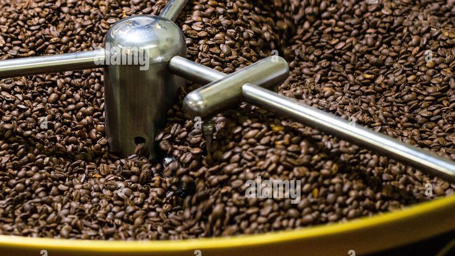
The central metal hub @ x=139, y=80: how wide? I'd put it at 68 mm.
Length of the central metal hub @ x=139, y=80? Around 121 mm long.
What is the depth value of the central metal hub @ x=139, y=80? Approximately 894 mm.
